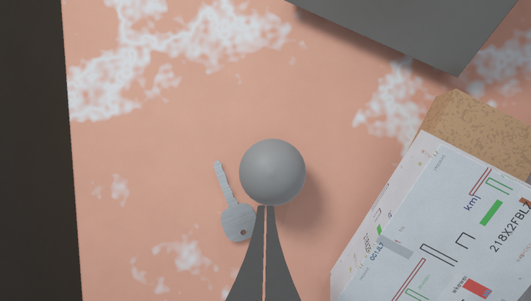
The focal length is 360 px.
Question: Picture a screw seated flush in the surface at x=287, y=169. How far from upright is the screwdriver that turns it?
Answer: 26°

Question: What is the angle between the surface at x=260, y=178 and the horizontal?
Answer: 21°

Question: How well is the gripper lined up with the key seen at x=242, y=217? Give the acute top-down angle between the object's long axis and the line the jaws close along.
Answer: 68°

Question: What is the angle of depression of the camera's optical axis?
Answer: 87°

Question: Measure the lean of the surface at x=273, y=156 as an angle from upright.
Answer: 63°

